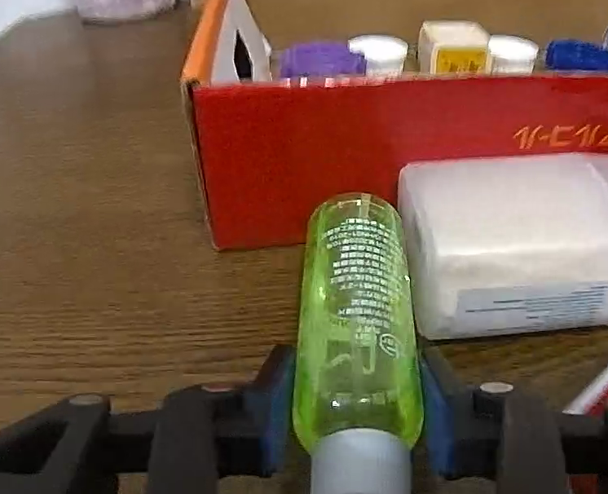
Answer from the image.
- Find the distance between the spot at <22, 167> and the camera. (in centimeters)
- 32 centimeters
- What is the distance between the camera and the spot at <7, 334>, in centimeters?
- 21 centimeters
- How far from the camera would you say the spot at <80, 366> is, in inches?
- 8 inches
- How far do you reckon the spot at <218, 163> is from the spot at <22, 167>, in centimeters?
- 17 centimeters
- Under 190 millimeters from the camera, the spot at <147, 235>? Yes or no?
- No
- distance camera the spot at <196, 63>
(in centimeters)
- 22 centimeters
